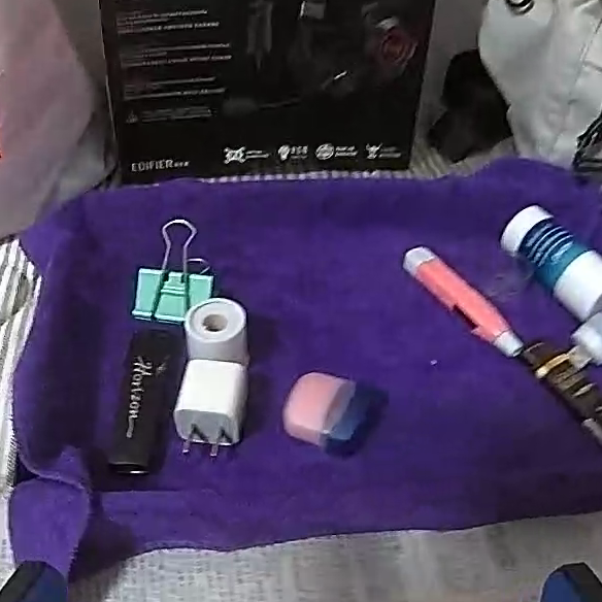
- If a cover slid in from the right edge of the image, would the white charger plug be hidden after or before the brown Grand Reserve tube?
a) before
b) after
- b)
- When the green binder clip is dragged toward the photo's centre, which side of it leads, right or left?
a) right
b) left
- a)
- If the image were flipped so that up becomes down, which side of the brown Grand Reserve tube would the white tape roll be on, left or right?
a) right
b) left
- b)
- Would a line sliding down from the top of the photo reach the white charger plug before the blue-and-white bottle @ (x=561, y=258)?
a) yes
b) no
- b)
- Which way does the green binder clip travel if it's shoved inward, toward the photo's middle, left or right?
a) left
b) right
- b)
